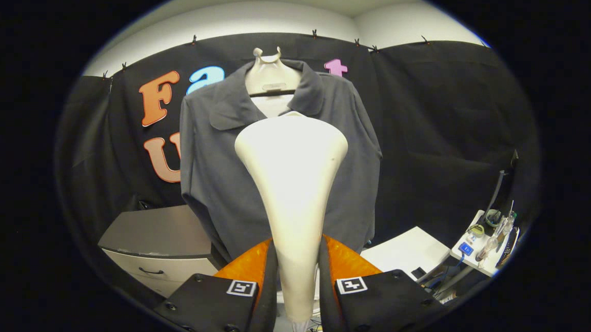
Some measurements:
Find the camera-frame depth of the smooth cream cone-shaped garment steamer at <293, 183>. 116 mm
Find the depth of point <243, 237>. 336 mm
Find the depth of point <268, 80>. 306 mm
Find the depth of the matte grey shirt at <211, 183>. 305 mm
